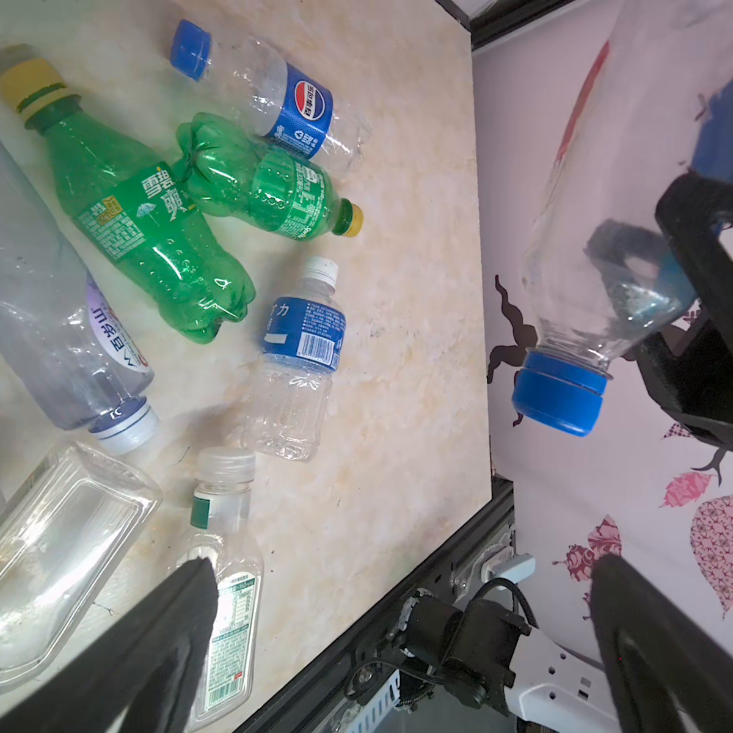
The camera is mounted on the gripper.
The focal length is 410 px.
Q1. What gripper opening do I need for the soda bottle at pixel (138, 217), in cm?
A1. 5.9 centimetres.

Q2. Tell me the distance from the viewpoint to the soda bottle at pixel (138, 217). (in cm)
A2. 23.1 centimetres.

